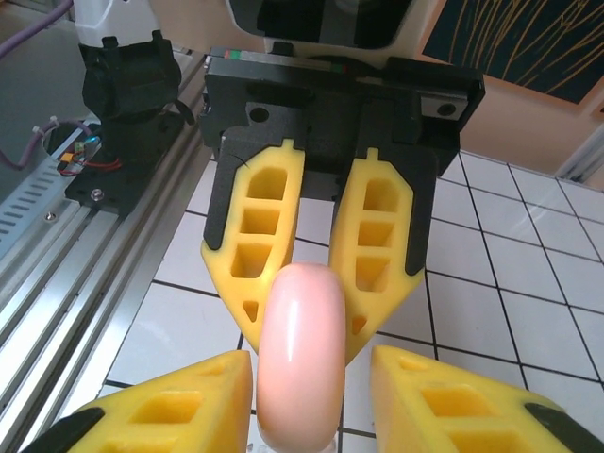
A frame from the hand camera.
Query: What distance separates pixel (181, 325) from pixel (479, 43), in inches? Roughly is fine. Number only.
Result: 25
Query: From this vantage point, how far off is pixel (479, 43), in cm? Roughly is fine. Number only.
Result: 62
